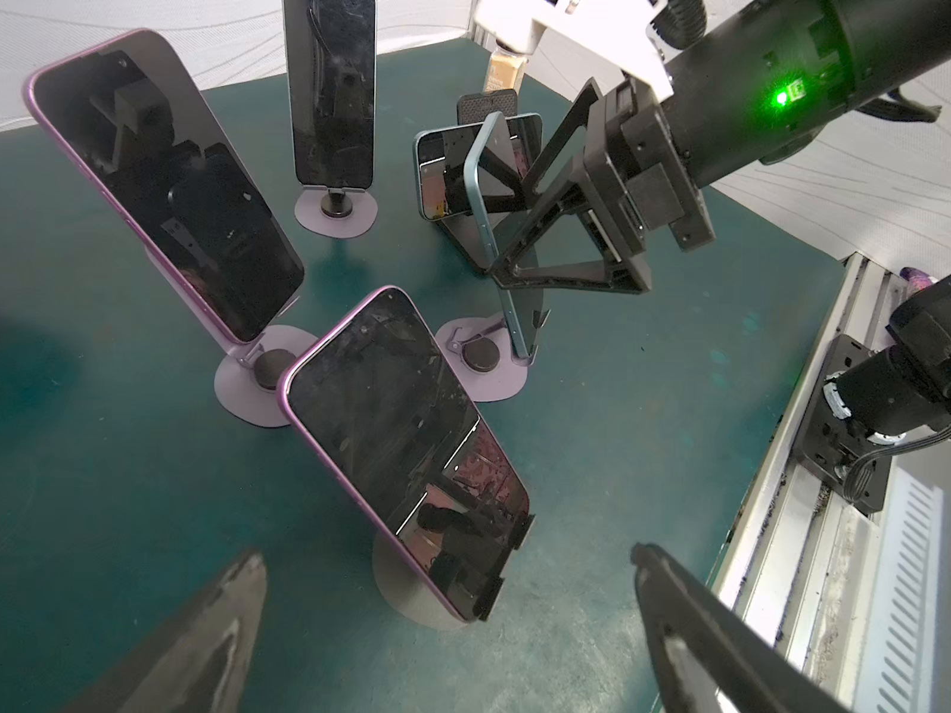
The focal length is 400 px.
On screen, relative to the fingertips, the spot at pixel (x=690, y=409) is higher.
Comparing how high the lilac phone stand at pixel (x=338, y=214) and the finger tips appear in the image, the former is higher.
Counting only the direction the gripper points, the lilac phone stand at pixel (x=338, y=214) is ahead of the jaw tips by 37.2 cm.
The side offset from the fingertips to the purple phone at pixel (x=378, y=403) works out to 2.7 cm left.
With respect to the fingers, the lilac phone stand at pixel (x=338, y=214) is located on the left.
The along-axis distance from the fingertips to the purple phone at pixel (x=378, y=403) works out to 7.7 cm.
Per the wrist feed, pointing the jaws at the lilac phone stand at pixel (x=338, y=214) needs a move up.
